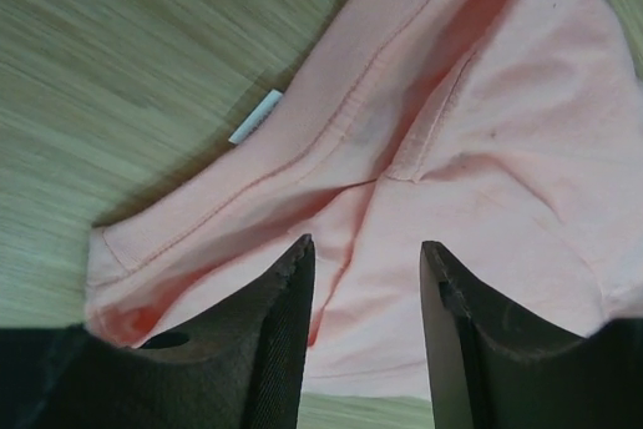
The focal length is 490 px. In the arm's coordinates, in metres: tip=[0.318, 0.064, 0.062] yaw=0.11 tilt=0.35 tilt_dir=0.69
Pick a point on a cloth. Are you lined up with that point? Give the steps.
Cloth: at (470, 110)
Going straight down, the gripper lands at: (334, 158)
Offset right in the image ~ 0.044 m
Offset up in the image ~ 0.023 m
Image right, in the arm's axes = (cos(yaw), sin(yaw)) = (cos(0.11), sin(0.11)) = (0.994, 0.110)
Image up, in the arm's axes = (-sin(yaw), cos(yaw)) = (-0.110, 0.994)
Move = offset right * image right + offset up * image up = 0.044 * (0.994, 0.110) + 0.023 * (-0.110, 0.994) = (0.041, 0.028) m
Target = tip + move = (0.318, 0.064) + (0.041, 0.028) = (0.359, 0.092) m
Distance to move = sqrt(0.041**2 + 0.028**2) = 0.050 m
Lined up (within 0.02 m)? 0.050 >= 0.02, so no
